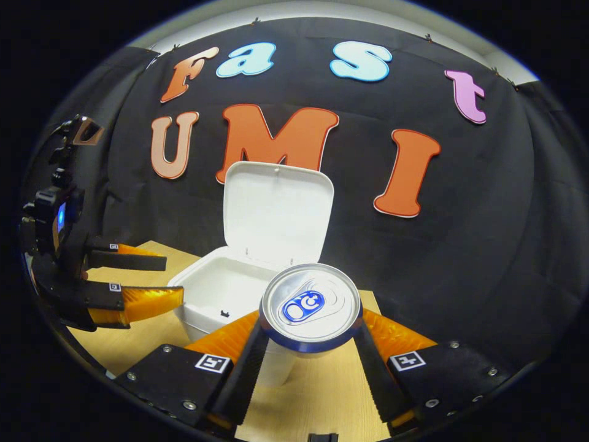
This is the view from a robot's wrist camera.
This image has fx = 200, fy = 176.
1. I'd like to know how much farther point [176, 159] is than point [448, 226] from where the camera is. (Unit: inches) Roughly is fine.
roughly 4 in
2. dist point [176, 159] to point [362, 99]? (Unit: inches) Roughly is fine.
roughly 27 in
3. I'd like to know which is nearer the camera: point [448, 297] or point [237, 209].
point [237, 209]
